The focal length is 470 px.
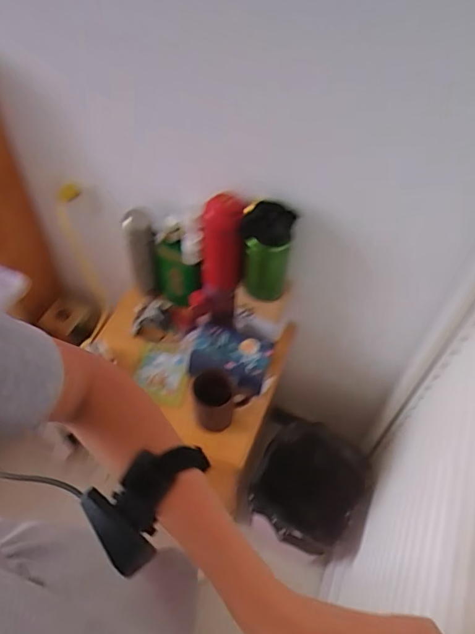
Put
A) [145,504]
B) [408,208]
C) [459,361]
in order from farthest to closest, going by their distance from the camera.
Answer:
[459,361] > [408,208] > [145,504]

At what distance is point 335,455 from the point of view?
3.621ft

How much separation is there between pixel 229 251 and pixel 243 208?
104 millimetres

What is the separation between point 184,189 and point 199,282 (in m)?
0.207

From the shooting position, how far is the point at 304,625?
0.304 metres

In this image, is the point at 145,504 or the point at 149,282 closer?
the point at 145,504

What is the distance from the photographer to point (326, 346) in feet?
3.545

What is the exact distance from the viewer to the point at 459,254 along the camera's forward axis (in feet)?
2.487

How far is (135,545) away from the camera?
1.173 ft

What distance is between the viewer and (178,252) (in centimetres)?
100.9

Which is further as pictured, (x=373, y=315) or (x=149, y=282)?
(x=149, y=282)

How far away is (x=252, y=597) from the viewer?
0.322m

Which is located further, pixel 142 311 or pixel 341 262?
pixel 142 311

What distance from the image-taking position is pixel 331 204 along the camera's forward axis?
0.788 m

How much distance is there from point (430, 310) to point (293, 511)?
56.7 cm

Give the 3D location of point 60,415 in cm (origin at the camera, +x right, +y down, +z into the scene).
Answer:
(-14.4, 8.0, 38.3)

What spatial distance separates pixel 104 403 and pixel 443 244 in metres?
0.598

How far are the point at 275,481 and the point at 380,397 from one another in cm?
32.3

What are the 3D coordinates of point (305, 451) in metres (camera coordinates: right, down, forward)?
(0.162, 0.321, 1.130)

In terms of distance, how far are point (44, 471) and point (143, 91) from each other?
1.046 m

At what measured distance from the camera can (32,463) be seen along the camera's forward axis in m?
1.318

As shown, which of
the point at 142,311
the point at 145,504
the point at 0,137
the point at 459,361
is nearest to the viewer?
the point at 145,504

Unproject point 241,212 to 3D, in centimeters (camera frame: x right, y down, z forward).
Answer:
(0.7, -19.0, 86.3)
